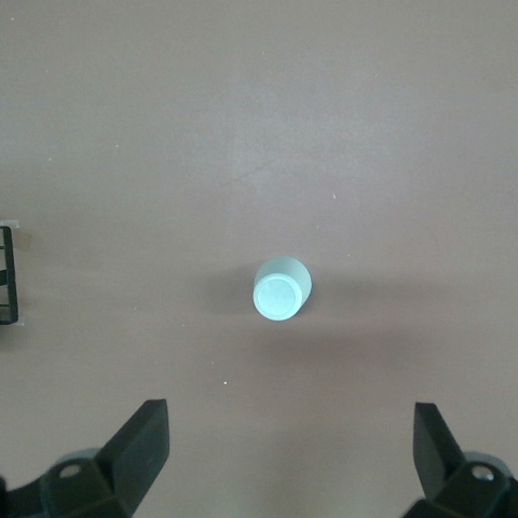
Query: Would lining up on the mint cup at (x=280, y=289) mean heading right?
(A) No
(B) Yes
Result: (A)
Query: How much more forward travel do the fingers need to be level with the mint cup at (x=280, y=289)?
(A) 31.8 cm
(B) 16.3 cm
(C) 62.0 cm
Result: (A)
